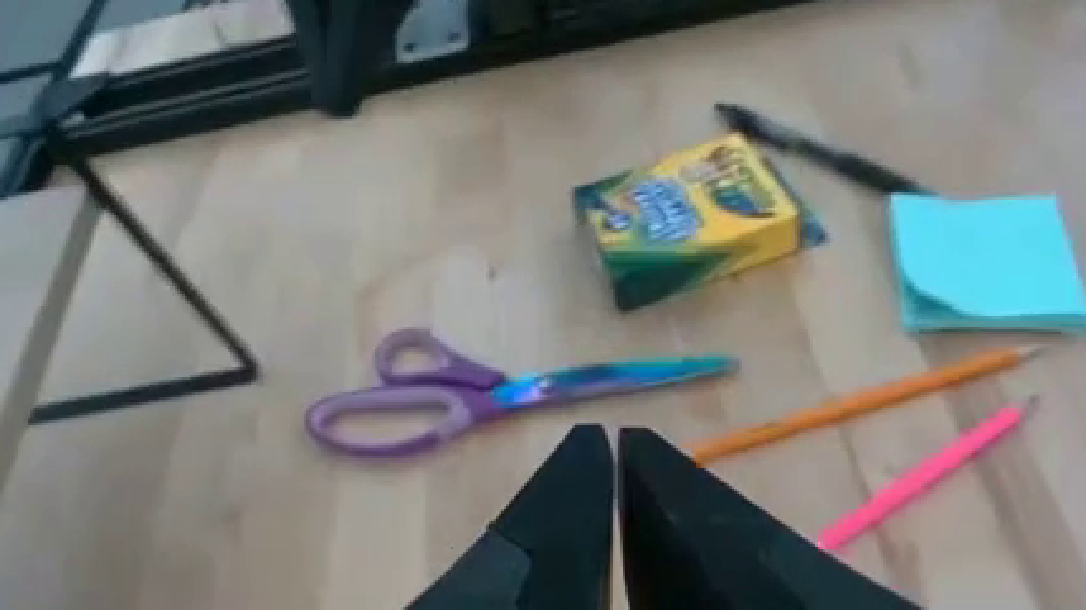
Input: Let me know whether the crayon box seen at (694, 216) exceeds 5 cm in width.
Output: Yes
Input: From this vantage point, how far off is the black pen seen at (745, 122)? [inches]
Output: 19.2 in
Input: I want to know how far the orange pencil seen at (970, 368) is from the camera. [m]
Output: 0.360 m
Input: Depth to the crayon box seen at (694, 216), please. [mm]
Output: 416 mm
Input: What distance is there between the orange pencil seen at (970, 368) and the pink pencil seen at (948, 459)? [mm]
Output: 48 mm
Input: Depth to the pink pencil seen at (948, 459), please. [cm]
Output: 33.8 cm
